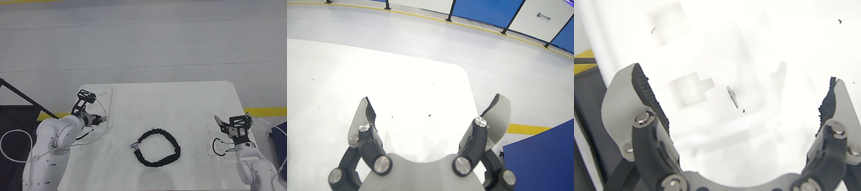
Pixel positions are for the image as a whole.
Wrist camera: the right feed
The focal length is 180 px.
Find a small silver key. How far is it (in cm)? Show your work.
Pixel: (732, 97)
Endpoints: (727, 86), (738, 107)
Apparent span = √((738 − 727)² + (107 − 86)²) = 24 px
Physical span ≈ 2.9 cm
Depth = focal length × physical span / apparent span = 180 × 2.9 / 24 = 21.8 cm
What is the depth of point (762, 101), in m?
0.215
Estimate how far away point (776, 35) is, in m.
0.251
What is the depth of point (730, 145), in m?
0.264
